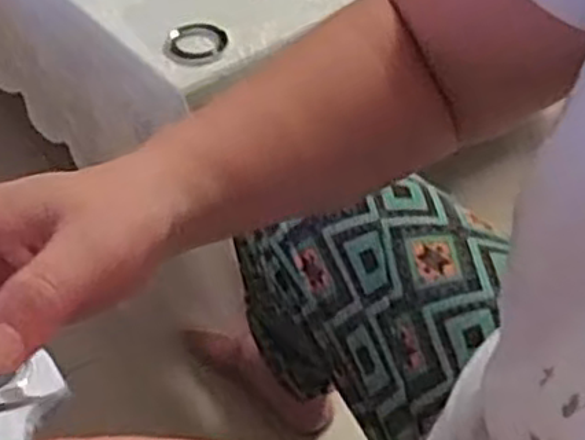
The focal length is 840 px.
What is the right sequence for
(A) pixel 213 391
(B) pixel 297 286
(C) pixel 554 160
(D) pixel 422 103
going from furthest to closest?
(A) pixel 213 391 → (B) pixel 297 286 → (D) pixel 422 103 → (C) pixel 554 160

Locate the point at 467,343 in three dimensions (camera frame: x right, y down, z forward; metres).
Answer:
(0.113, 0.079, 0.586)

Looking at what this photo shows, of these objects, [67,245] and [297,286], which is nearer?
[67,245]

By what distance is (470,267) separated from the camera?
0.612 m

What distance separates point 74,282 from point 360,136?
178 millimetres

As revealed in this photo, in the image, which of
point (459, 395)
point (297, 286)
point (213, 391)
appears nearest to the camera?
point (459, 395)

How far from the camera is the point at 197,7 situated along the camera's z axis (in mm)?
867

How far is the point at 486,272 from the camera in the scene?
61.0cm

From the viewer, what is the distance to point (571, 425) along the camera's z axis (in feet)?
0.914

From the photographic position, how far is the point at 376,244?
0.624 meters

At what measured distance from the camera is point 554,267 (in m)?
0.326

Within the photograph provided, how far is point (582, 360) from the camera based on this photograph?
0.982 feet

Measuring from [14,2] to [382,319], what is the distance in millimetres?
677

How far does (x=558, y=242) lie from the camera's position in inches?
12.77

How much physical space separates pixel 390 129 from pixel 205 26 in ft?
1.601

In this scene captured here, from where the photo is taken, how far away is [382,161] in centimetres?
41.3

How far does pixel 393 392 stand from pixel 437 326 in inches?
2.32

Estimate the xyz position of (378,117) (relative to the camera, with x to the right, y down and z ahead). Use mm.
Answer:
(40, -49, 404)

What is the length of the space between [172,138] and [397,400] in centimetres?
33.6

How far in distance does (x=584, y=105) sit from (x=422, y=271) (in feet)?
0.986

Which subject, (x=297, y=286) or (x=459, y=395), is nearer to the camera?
(x=459, y=395)

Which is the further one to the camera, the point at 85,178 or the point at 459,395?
the point at 459,395

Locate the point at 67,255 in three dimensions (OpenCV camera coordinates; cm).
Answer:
(-7.3, 1.1, 26.8)
